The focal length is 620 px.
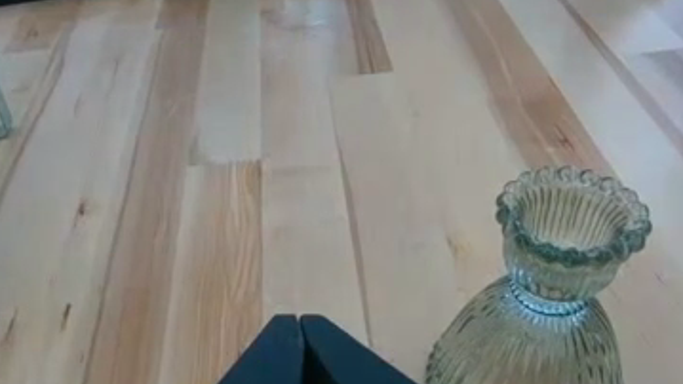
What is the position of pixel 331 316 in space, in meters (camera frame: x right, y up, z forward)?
(-0.005, -0.057, 0.281)

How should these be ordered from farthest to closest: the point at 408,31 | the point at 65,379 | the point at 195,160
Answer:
the point at 408,31, the point at 195,160, the point at 65,379

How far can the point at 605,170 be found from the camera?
0.35m

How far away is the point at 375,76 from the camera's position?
437 mm

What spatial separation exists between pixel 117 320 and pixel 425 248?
155 mm

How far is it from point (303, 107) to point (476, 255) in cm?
16.6

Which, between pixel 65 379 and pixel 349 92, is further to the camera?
pixel 349 92

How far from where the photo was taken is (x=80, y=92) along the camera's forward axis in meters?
0.45

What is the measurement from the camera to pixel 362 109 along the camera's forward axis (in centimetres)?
40.9

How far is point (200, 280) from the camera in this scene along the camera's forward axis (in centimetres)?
30.0

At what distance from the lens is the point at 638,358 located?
260 mm

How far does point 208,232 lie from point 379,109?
14.5 cm

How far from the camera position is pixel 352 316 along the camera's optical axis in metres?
0.28

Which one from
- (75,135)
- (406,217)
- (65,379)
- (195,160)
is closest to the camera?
(65,379)

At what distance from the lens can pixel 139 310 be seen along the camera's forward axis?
11.28 inches

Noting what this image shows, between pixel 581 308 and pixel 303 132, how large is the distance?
22.6cm

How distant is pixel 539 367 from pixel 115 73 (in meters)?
0.39

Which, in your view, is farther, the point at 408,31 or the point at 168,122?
the point at 408,31

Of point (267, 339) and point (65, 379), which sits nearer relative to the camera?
point (267, 339)

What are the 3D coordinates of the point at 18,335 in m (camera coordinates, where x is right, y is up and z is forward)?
(-0.157, -0.070, 0.276)

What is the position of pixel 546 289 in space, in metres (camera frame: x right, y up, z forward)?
(0.060, -0.030, 0.193)

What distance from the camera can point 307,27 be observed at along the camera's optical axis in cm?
50.4
